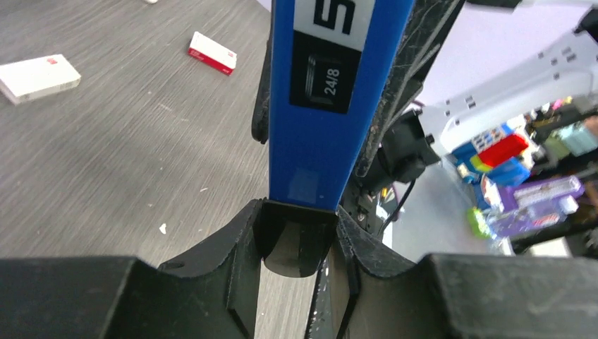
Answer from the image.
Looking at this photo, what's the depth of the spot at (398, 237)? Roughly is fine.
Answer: 0.54 m.
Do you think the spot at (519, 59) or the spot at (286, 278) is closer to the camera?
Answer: The spot at (286, 278).
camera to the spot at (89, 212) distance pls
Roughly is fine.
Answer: 0.27 m.
